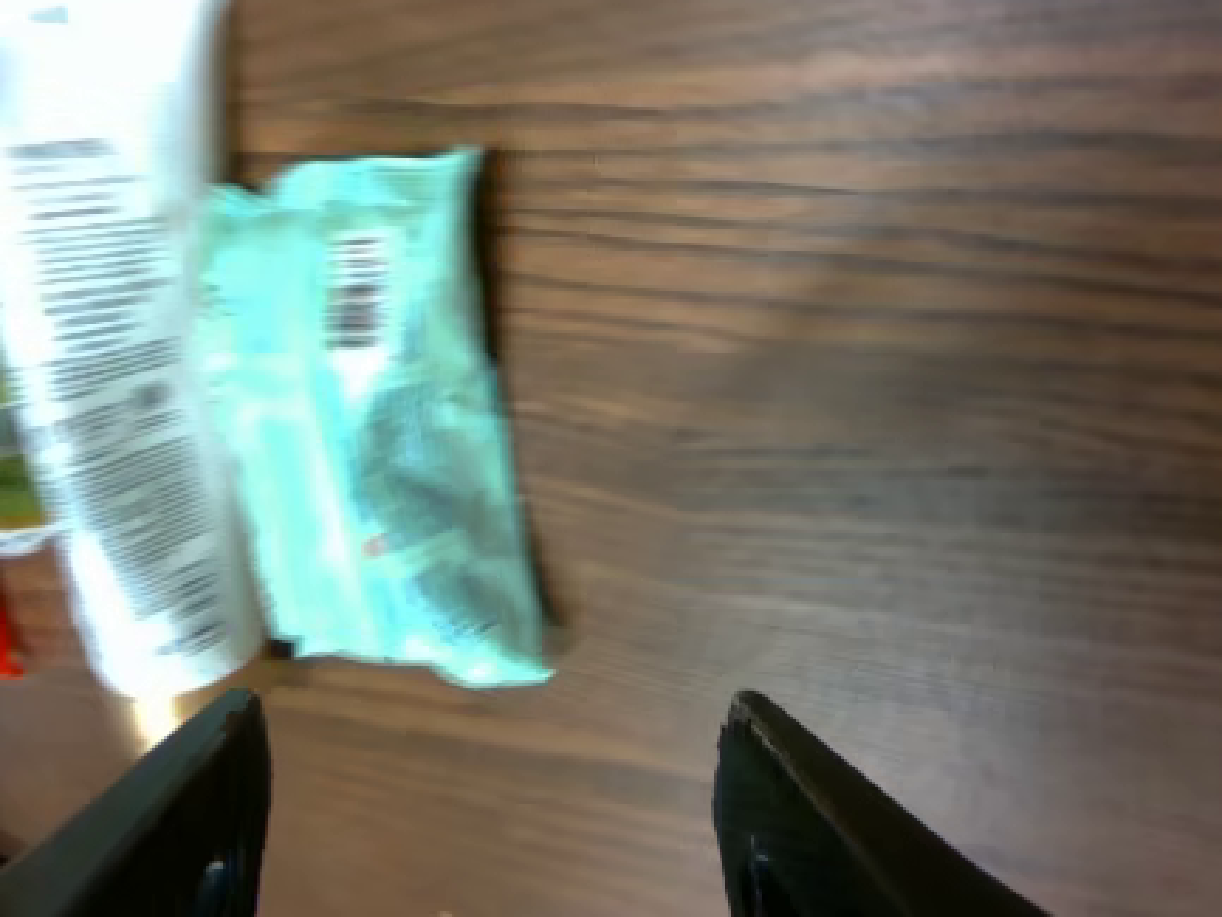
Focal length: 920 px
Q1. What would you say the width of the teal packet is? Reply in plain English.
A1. Roughly 6.6 centimeters.

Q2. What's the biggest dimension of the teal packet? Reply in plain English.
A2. 11.8 centimeters, roughly.

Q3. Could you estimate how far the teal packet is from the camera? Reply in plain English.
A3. Estimated at 19.3 centimeters.

